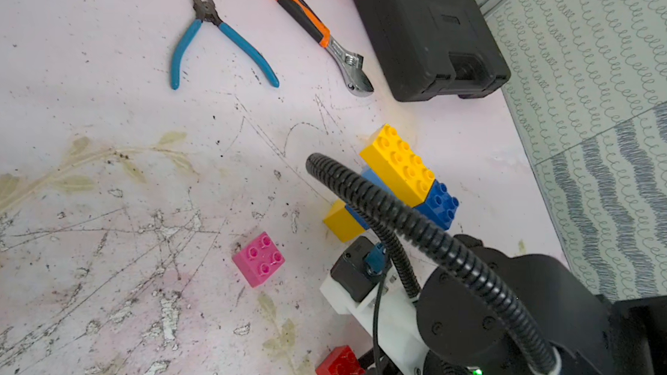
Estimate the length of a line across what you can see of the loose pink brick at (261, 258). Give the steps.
True span ≈ 3.6 cm
Opposite edges: (242, 273), (276, 247)
Apparent span = sqrt((276 - 242)^2 + (273 - 247)^2) = 43 px
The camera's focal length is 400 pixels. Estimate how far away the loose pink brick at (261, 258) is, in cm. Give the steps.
Distance from the camera = focal length * true span / apparent span = 400 * 3.6 / 43 = 33.5 cm
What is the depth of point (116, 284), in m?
0.298
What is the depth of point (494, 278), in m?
0.151
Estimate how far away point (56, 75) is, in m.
0.330
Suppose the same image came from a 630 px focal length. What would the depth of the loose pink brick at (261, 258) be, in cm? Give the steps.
Distance from the camera = focal length * true span / apparent span = 630 * 3.6 / 43 = 52.7 cm
